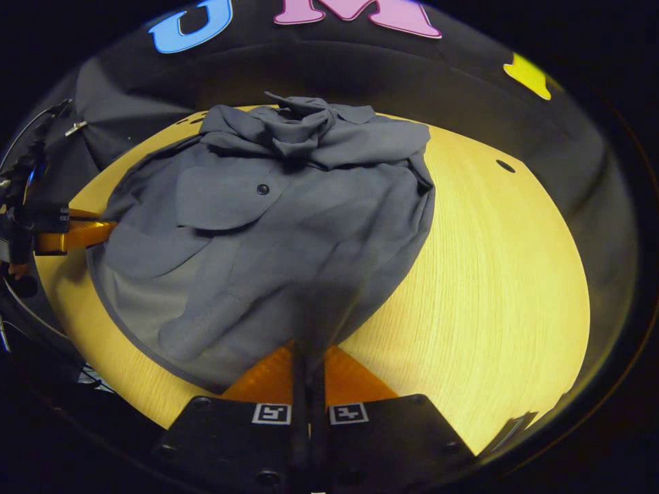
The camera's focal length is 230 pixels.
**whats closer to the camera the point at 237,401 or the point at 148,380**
point at 237,401

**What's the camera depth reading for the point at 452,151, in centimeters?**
38.2

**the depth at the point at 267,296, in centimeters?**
15.5

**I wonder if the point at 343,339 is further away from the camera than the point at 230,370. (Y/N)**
Y.

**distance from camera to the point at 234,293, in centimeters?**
14.8

